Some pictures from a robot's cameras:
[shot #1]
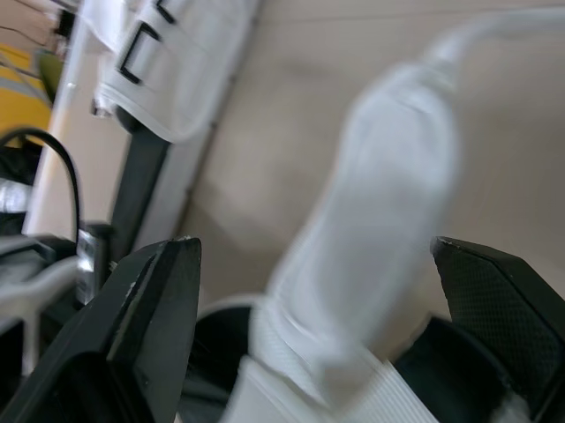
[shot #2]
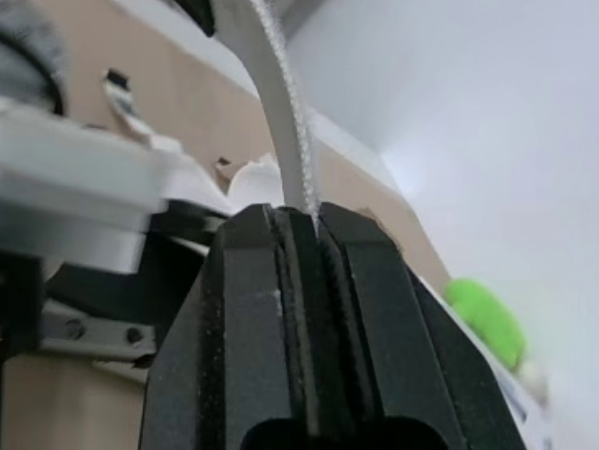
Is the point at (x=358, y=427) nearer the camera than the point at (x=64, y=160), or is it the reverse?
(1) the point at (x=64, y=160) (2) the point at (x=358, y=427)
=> (2)
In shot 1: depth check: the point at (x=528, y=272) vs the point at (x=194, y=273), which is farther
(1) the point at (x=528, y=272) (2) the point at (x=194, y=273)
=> (2)
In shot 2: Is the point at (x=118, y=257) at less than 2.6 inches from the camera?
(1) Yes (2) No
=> (2)
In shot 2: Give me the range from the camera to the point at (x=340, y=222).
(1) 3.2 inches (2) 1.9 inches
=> (1)
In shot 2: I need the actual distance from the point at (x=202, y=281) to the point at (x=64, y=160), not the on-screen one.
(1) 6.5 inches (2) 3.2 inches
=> (2)
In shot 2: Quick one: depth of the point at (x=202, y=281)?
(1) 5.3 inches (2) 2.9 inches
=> (2)
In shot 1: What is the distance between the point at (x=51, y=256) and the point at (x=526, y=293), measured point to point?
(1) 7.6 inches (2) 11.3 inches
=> (1)
